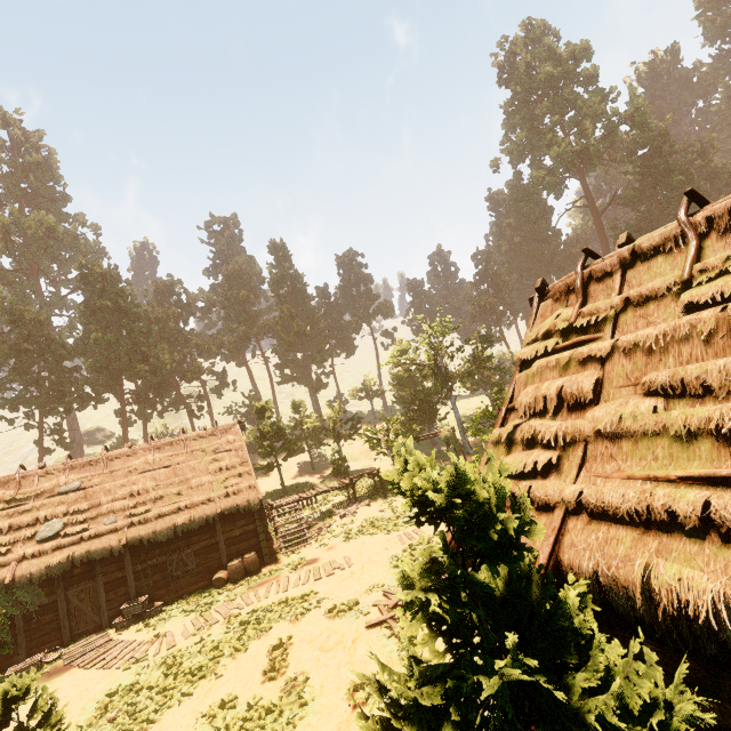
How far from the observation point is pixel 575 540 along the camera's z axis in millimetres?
4836

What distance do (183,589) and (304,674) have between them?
1074 centimetres

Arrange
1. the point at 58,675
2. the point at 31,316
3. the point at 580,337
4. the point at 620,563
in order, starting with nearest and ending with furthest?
the point at 620,563 < the point at 580,337 < the point at 58,675 < the point at 31,316

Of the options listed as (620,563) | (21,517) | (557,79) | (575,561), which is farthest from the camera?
(557,79)

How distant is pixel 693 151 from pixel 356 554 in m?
67.1

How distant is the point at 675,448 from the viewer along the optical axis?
4.47m

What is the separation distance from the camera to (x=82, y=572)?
642 inches

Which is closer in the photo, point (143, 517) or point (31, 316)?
point (143, 517)

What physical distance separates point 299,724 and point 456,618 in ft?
25.6

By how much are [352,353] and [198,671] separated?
55.2m

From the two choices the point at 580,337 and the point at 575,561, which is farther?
the point at 580,337

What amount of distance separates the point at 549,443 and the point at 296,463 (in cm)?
4511

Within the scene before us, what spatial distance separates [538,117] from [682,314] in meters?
59.5

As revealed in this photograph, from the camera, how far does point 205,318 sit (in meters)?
63.5

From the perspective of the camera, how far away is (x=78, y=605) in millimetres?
16062

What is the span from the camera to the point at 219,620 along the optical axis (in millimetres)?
14016

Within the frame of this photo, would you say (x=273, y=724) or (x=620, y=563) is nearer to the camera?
(x=620, y=563)

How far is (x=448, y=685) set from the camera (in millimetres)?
2797

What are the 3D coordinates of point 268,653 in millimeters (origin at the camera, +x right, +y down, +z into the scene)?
(-2936, 8772, 11117)

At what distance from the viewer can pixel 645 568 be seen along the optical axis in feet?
13.1

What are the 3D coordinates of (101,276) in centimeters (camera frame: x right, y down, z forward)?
(-3029, -1014, 4188)

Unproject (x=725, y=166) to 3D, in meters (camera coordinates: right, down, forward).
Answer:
(45.66, -25.25, 46.31)

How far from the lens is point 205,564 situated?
1812 centimetres
